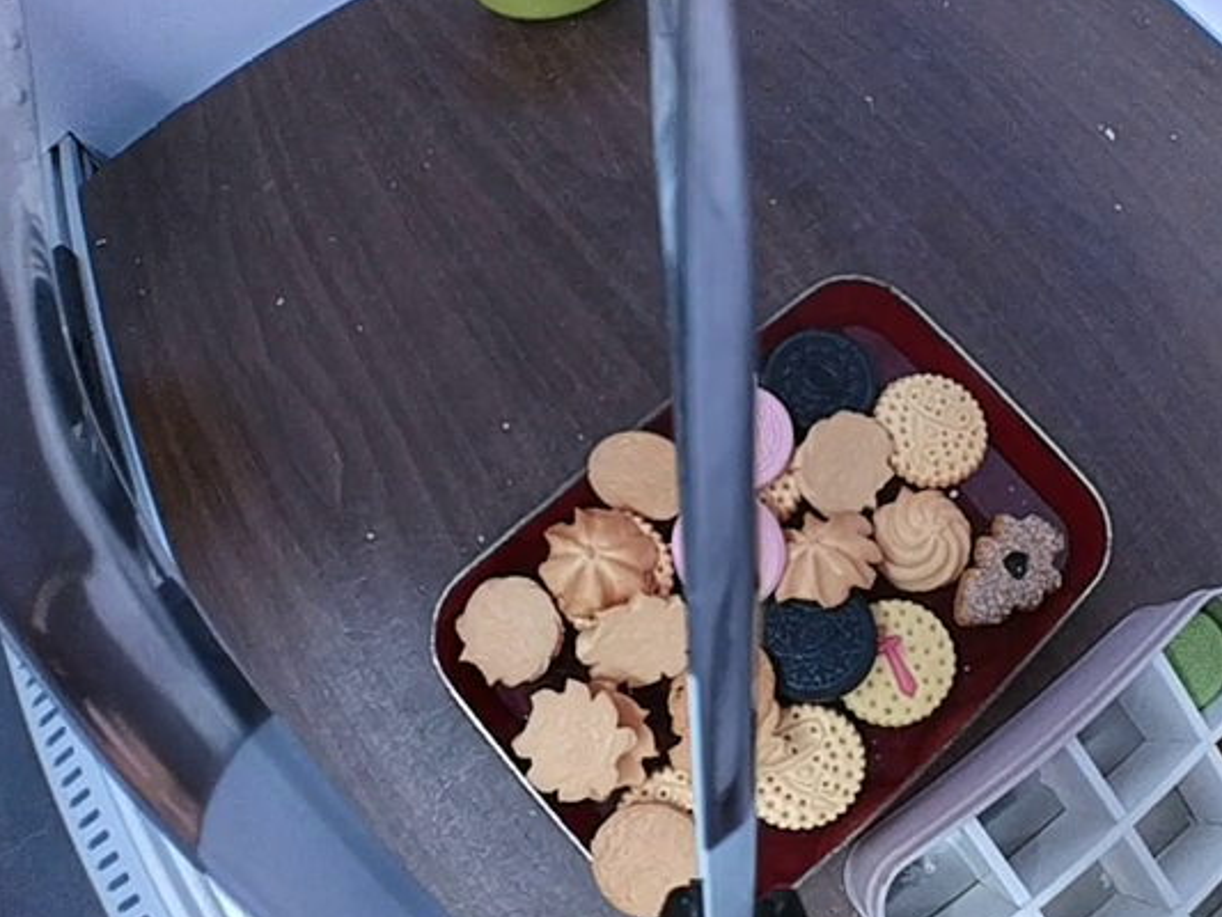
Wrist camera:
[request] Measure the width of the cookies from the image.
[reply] 1.5 inches, roughly.
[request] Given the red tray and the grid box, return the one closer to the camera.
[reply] the grid box
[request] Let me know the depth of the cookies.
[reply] Maybe 10.7 inches.
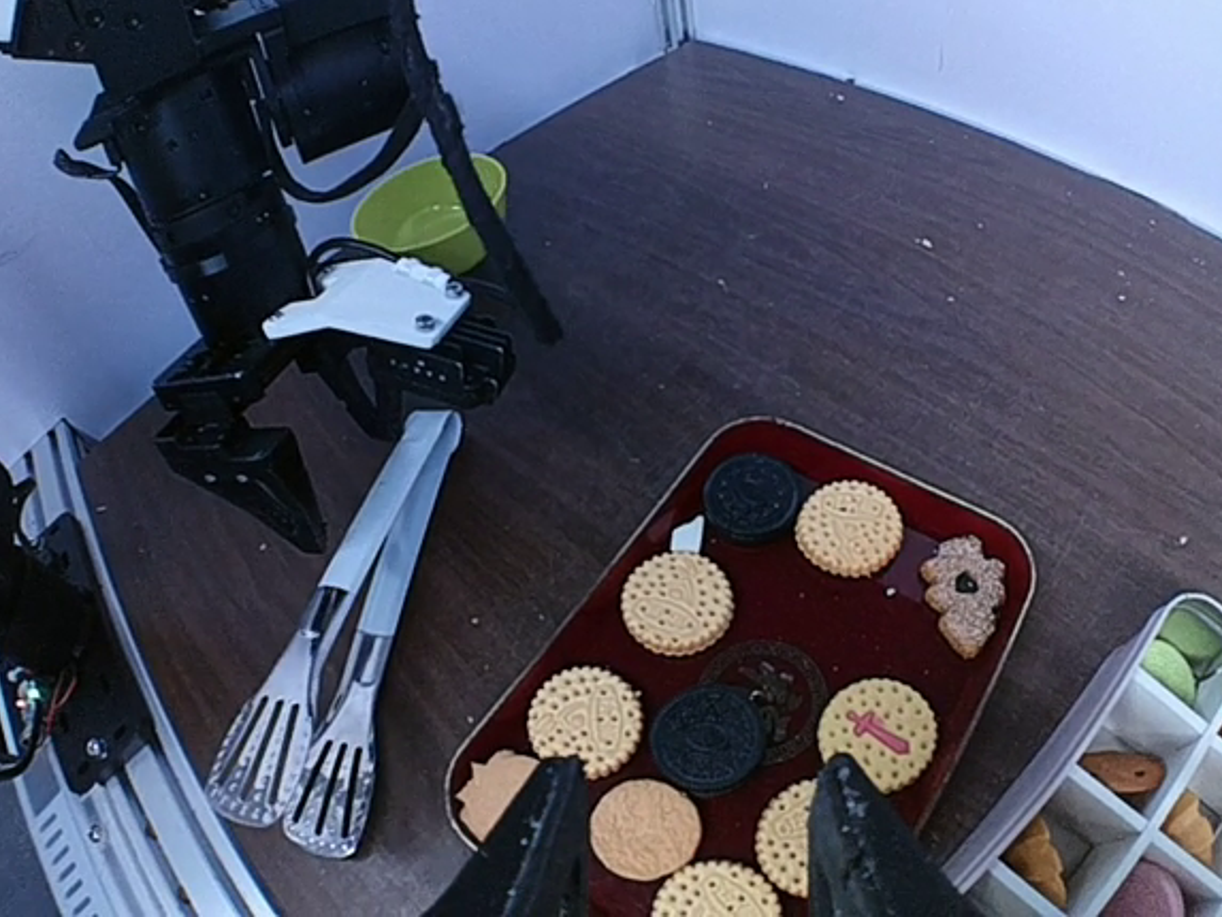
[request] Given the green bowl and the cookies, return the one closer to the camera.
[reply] the cookies
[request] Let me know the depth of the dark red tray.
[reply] Maybe 11.9 inches.
